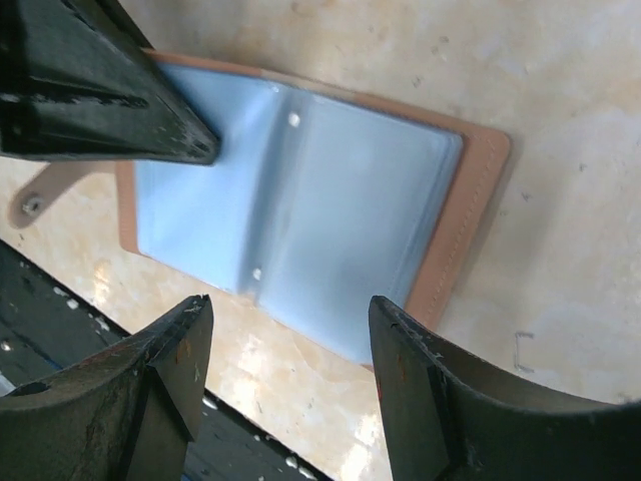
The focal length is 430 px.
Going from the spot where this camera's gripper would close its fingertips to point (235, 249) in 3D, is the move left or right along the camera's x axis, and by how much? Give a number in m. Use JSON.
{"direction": "left", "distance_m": 0.026}

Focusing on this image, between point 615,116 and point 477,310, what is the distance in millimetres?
76

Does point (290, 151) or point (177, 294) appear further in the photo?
point (177, 294)

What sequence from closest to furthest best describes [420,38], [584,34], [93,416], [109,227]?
[93,416]
[584,34]
[420,38]
[109,227]

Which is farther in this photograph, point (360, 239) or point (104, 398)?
point (360, 239)

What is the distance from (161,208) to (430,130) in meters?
0.126

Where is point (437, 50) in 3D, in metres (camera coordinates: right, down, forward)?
(0.040, -0.066, 0.152)

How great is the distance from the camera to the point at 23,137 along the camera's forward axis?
6.03 inches

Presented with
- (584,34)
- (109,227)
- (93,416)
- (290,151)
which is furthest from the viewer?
(109,227)

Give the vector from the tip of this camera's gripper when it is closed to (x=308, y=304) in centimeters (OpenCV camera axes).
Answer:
(0.6, 0.6, 3.9)

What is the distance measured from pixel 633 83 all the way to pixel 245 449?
232 millimetres

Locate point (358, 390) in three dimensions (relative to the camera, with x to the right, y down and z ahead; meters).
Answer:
(0.017, 0.067, 0.194)

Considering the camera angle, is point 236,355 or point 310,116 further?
point 236,355

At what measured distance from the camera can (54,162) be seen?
173mm

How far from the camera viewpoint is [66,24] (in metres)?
0.135

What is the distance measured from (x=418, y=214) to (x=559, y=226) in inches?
1.79

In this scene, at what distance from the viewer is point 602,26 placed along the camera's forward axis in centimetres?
13.0

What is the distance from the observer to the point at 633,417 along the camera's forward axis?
0.040 m

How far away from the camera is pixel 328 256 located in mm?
178

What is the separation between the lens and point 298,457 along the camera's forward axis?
0.218m

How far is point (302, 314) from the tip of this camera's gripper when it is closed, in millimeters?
43

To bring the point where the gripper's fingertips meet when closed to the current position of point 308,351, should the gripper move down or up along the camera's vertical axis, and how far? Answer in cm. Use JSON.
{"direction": "down", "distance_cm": 3.0}

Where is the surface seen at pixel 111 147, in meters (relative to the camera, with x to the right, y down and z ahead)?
(-0.082, -0.036, 0.165)

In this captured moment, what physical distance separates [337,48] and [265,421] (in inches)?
7.16

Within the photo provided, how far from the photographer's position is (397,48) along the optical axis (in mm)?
158

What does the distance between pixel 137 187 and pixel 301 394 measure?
0.127 metres

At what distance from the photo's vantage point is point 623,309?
14.1cm
